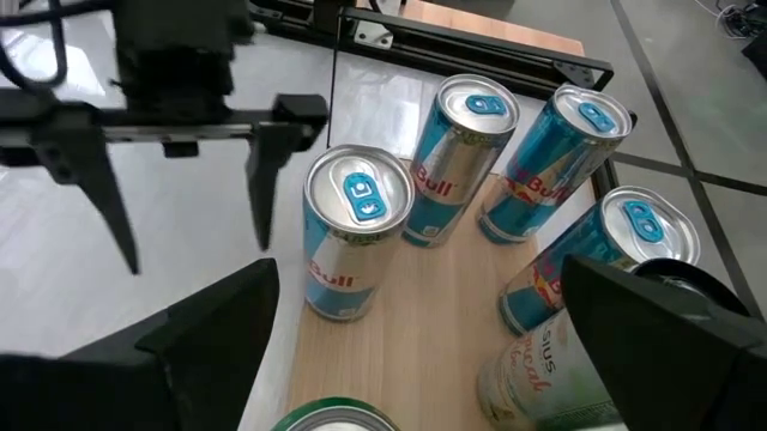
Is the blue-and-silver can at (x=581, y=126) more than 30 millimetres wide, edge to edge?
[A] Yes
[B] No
A
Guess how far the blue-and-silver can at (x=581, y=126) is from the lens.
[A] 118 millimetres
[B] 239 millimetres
B
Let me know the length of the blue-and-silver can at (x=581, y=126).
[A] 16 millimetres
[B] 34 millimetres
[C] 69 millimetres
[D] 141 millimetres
D
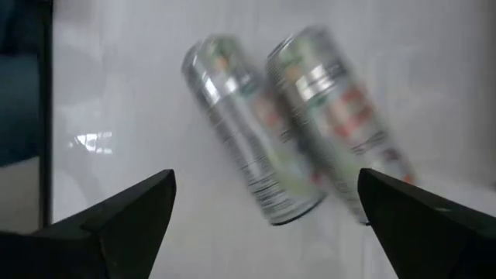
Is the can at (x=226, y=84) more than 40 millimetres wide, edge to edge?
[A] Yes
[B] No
A
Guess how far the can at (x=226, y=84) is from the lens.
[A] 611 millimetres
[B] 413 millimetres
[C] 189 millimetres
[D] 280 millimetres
C
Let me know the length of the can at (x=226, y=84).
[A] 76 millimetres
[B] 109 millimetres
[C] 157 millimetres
C
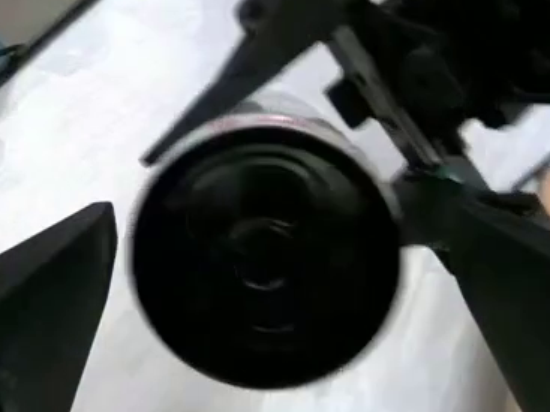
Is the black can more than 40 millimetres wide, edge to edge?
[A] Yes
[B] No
A
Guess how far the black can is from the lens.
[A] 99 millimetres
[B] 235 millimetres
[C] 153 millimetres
A
